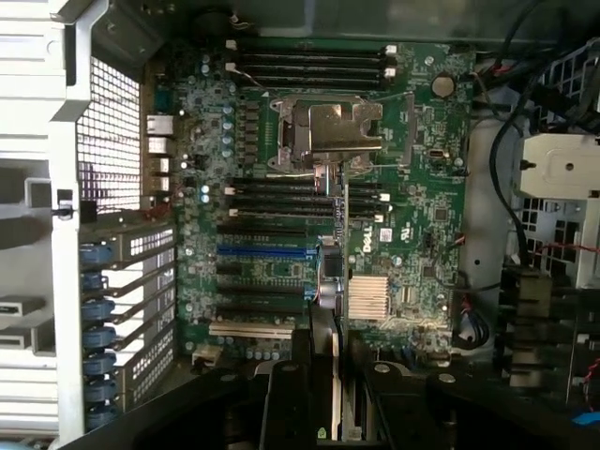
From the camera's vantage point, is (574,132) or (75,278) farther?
(574,132)

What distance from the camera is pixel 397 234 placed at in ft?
1.196

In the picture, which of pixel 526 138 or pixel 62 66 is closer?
pixel 62 66

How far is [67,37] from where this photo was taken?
226 mm

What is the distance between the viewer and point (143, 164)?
1.101 ft

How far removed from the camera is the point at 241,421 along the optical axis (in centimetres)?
9.6

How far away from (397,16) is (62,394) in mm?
370

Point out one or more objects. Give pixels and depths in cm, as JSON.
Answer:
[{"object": "gpu", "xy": [335, 329], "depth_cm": 13.9}]

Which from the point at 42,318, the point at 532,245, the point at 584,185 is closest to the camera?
the point at 584,185

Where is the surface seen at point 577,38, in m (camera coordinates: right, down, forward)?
(0.236, -0.161, 0.309)

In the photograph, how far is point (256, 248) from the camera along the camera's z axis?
1.218 feet

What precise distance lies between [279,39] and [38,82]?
0.260 metres

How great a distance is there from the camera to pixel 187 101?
36.0 centimetres

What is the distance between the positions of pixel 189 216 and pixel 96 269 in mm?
123

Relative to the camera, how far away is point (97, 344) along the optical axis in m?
0.258

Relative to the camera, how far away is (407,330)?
374 mm

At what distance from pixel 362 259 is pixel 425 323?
0.093 meters

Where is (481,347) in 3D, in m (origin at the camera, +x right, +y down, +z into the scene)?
(0.185, 0.120, 0.371)
